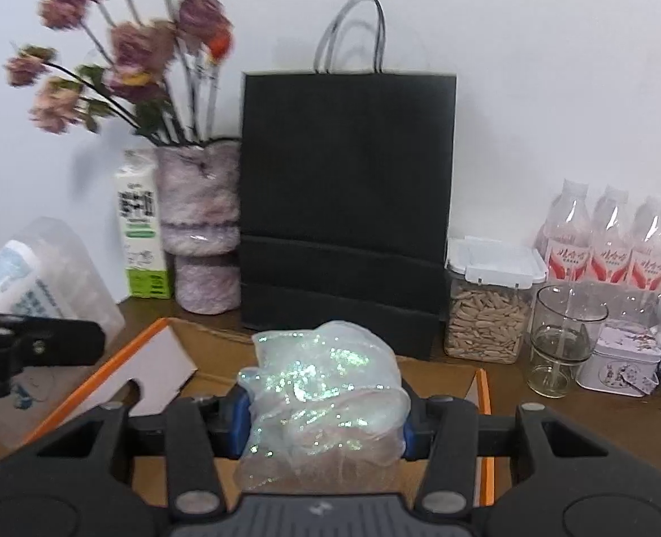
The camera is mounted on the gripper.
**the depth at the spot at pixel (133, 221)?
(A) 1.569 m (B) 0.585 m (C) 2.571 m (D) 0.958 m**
(B) 0.585 m

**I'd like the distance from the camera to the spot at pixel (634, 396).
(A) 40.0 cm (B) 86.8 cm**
(A) 40.0 cm

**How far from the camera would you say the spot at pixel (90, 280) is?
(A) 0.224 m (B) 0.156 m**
(B) 0.156 m

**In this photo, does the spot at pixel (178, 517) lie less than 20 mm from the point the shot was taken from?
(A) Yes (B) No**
(B) No

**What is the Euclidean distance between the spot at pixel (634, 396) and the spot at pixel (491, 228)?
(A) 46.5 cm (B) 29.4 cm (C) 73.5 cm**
(B) 29.4 cm

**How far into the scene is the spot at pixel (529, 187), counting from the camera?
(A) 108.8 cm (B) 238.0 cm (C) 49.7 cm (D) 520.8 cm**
(C) 49.7 cm

